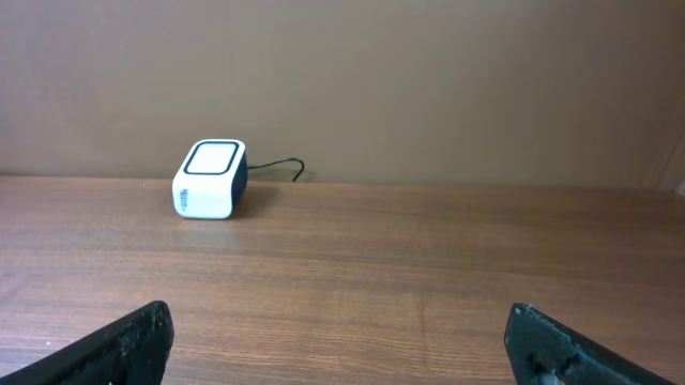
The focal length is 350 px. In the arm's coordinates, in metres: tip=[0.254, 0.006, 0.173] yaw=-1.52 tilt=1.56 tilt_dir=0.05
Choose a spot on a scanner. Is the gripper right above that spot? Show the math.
Scanner: at (209, 179)
Going straight down, the gripper lands: below the image
Offset right in the image ~ -0.189 m
Offset up in the image ~ 0.385 m
Image right, in the arm's axes = (cos(yaw), sin(yaw)) = (cos(-1.52), sin(-1.52)) = (0.051, -0.999)
Image up, in the arm's axes = (-sin(yaw), cos(yaw)) = (0.999, 0.051)
Move = offset right * image right + offset up * image up = -0.189 * (0.051, -0.999) + 0.385 * (0.999, 0.051) = (0.375, 0.208) m
Goal = tip + move = (0.254, 0.006) + (0.375, 0.208) = (0.629, 0.214) m
Length of the move = sqrt(0.375**2 + 0.208**2) = 0.429 m
Lined up (within 0.02 m)? 0.429 >= 0.02, so no
